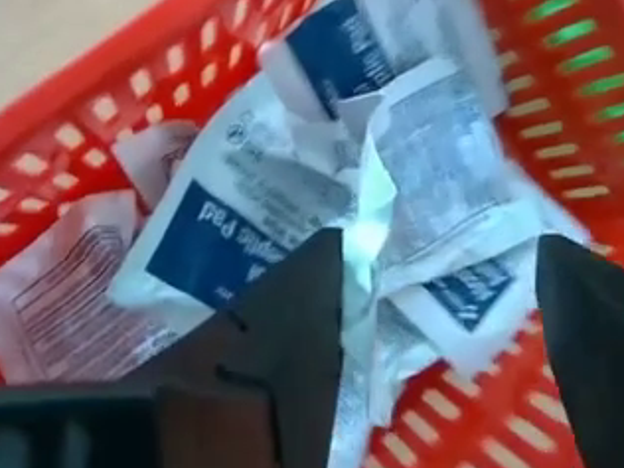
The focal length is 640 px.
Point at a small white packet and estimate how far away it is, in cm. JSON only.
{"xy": [255, 194], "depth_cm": 12.3}
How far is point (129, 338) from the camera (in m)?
0.125
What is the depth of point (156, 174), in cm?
12.5
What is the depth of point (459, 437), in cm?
14.1
